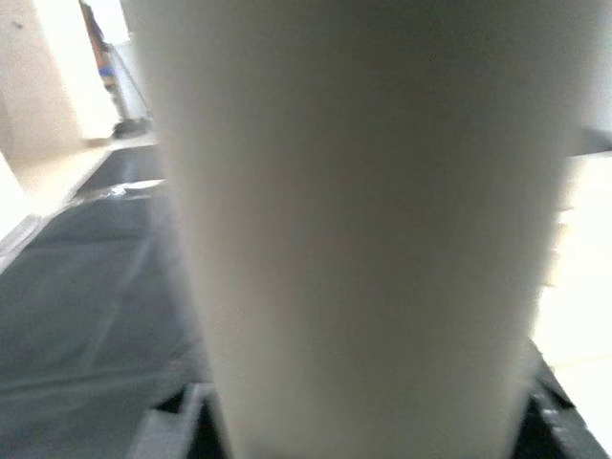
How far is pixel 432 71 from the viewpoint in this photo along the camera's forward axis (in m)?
0.038

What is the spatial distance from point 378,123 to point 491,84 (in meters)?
0.012

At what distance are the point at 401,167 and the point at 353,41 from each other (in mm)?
14

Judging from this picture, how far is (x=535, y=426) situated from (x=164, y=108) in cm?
7.4

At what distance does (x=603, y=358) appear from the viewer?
0.234m

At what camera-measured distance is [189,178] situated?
4.8 cm

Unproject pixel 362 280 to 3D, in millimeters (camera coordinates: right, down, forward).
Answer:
(7, 7, 48)

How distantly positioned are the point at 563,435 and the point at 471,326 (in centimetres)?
2.6

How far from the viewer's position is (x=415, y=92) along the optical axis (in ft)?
0.127

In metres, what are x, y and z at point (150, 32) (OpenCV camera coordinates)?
(-0.017, -0.022, 0.044)

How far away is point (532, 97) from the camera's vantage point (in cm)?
4.0

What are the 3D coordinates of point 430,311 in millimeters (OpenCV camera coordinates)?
(17, 11, 51)

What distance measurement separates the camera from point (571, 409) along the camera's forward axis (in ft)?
0.202

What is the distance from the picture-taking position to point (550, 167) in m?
0.045

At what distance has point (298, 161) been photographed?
42mm

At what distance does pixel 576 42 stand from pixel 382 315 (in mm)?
37

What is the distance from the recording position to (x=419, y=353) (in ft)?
0.176
